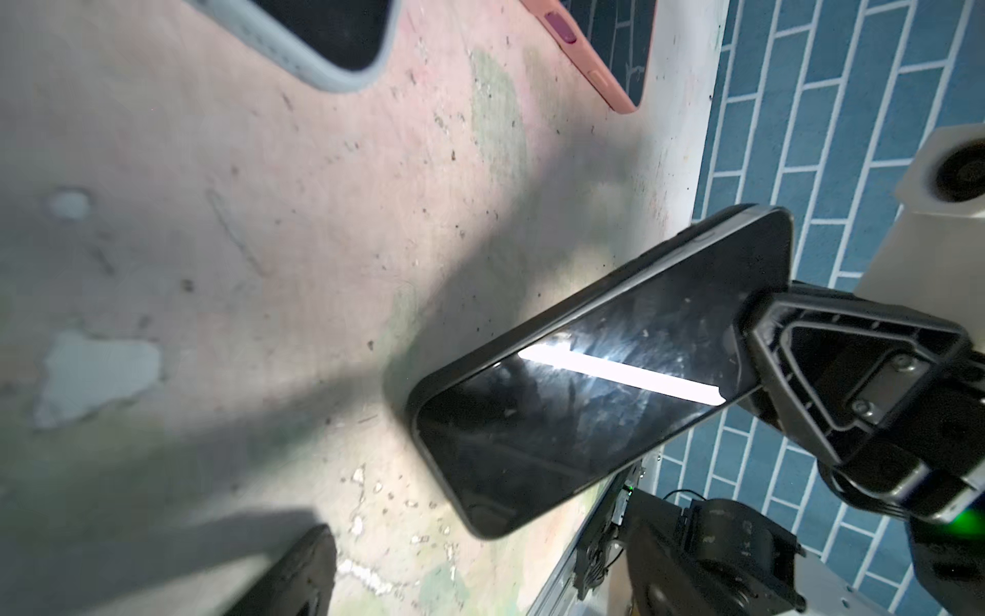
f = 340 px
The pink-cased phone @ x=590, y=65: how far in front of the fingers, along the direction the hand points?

approximately 12.7 cm

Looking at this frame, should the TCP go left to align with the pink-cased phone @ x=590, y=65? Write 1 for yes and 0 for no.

0

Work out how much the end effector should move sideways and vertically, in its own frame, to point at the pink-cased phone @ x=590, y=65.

right: 5.2 cm; up: 12.0 cm

